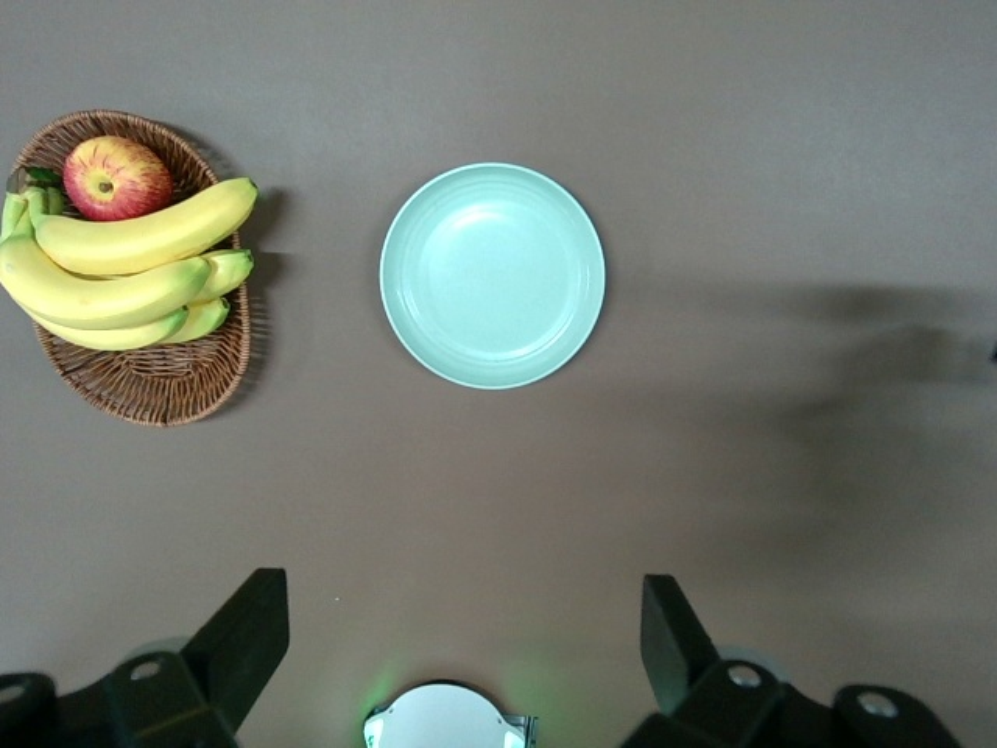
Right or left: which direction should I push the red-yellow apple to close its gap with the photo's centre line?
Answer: right
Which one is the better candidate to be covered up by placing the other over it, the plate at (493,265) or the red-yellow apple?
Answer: the red-yellow apple
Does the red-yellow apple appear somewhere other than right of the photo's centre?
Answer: yes
